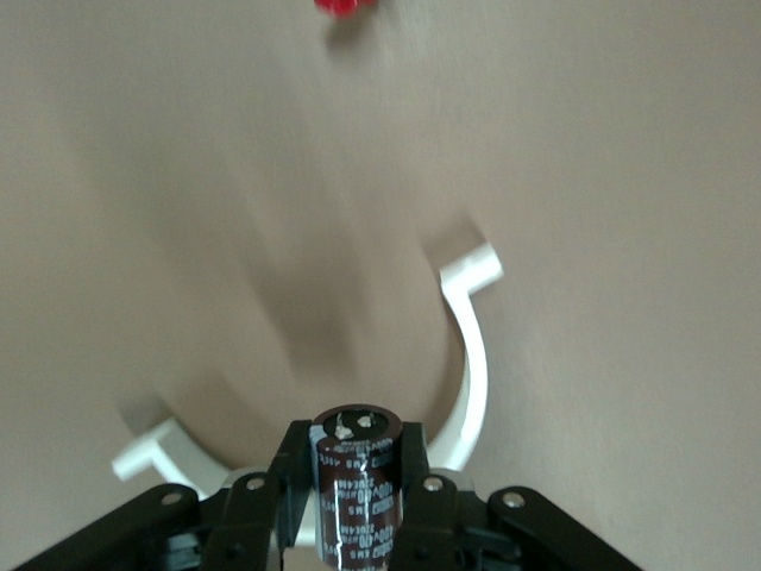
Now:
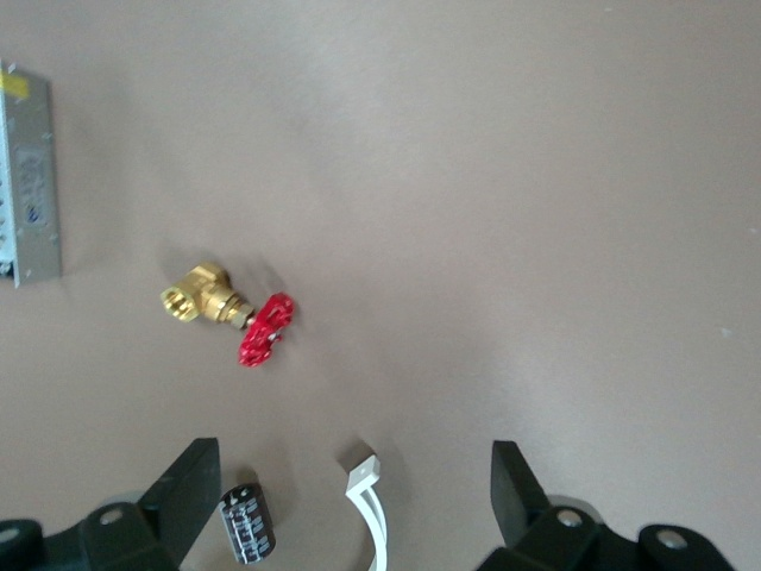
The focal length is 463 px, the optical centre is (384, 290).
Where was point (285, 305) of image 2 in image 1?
out of view
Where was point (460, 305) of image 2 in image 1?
out of view
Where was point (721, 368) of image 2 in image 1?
out of view
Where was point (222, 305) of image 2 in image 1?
out of view
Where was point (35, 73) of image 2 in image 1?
out of view
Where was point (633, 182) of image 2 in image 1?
out of view
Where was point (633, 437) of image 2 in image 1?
out of view
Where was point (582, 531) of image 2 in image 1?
on the gripper
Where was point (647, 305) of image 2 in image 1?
out of view
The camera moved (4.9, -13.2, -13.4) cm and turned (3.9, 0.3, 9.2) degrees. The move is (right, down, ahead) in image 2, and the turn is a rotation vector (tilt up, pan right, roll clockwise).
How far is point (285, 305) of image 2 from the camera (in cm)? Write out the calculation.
Same point in image 1: out of view, so can't triangulate
Depth ~ 29.6 cm
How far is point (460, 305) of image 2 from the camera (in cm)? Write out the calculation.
Same point in image 1: out of view, so can't triangulate
Depth ~ 32.1 cm
